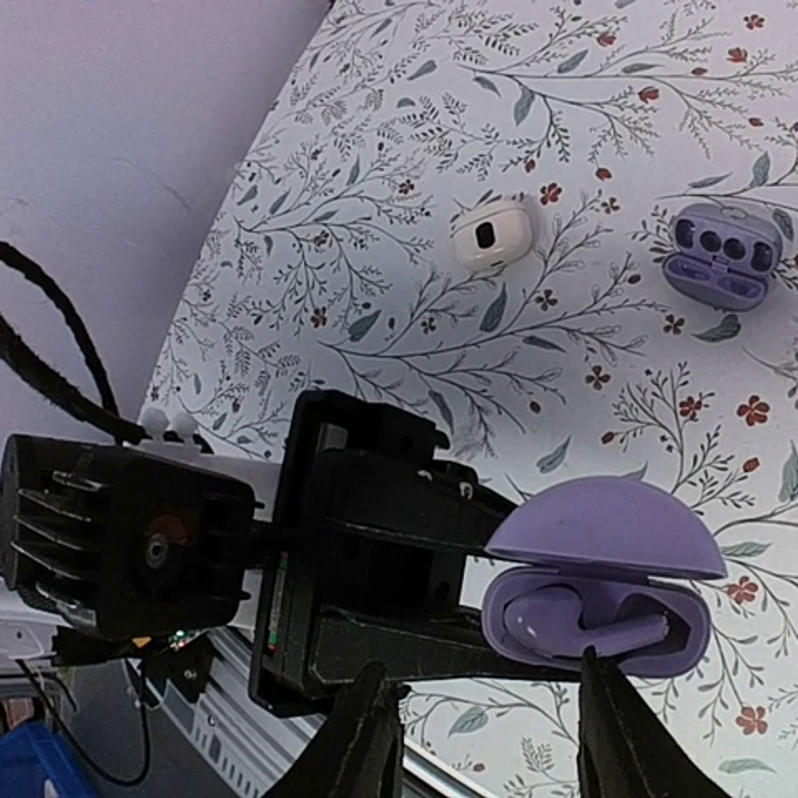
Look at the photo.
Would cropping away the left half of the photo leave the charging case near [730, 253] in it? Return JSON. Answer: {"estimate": "yes"}
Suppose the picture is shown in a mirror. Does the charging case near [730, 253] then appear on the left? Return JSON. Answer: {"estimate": "yes"}
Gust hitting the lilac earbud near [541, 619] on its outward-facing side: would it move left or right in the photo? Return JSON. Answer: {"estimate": "left"}
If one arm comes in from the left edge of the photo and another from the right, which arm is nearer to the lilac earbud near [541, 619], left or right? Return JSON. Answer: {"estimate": "right"}
